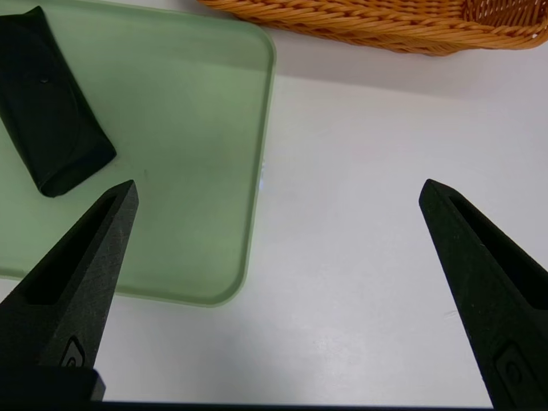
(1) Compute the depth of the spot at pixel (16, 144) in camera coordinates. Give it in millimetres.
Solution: Around 305 mm.
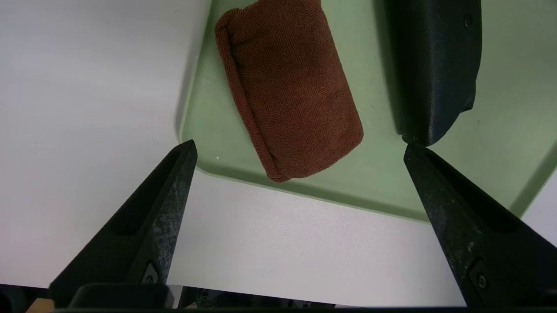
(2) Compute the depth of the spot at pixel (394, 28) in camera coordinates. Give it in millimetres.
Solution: Around 209 mm.
